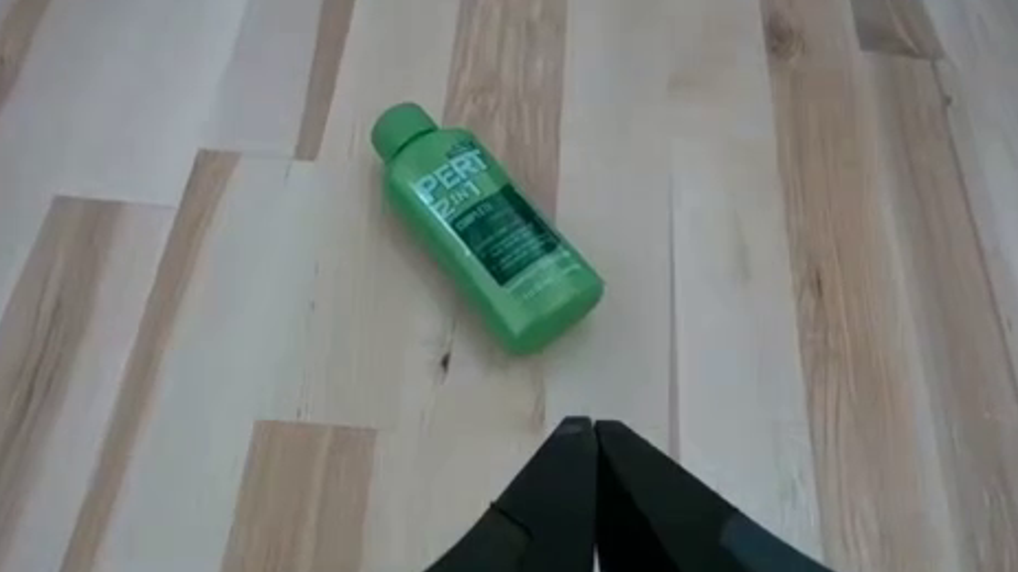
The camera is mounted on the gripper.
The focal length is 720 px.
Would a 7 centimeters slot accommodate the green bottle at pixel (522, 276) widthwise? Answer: yes
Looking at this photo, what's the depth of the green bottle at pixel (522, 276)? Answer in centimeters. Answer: 22.4
